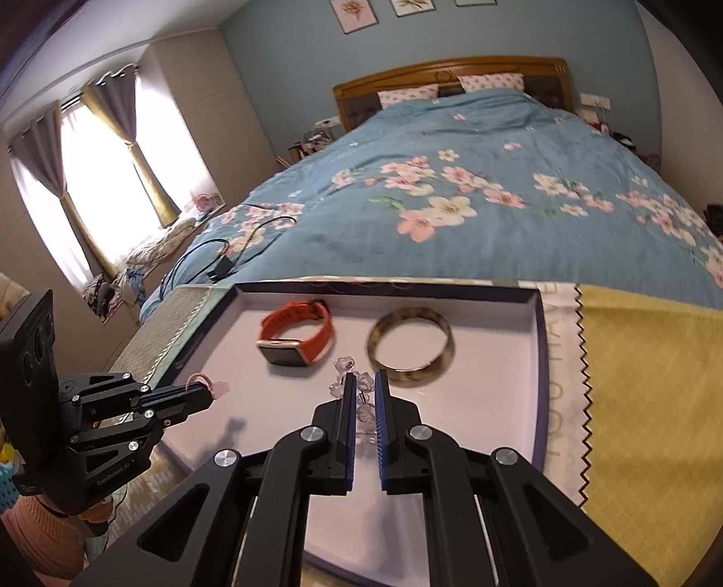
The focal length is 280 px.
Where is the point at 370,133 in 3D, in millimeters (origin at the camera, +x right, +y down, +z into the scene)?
(44, -986, 1300)

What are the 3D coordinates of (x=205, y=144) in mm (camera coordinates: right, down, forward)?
(-1357, -1456, 1782)

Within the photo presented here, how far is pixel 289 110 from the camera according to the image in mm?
2030

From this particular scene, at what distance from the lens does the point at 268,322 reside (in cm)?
23.9

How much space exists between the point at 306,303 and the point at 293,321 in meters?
0.025

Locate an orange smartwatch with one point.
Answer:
(293, 334)

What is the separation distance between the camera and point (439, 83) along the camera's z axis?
4.501 feet

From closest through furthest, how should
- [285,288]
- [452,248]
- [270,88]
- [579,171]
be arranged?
1. [285,288]
2. [452,248]
3. [579,171]
4. [270,88]

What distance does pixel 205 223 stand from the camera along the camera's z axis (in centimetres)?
199.6

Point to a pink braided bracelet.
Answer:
(212, 386)

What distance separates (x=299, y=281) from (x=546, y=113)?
169.9cm

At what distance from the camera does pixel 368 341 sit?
0.202 metres

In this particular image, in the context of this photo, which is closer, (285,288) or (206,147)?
(285,288)

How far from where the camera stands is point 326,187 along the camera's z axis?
0.808 m

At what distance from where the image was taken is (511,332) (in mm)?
176

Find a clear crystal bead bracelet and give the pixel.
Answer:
(366, 382)

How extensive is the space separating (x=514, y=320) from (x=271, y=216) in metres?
0.861

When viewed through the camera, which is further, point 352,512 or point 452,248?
point 452,248

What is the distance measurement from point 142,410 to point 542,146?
113.1 cm

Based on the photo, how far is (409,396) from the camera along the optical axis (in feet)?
0.557

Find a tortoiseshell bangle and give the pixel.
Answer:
(409, 342)
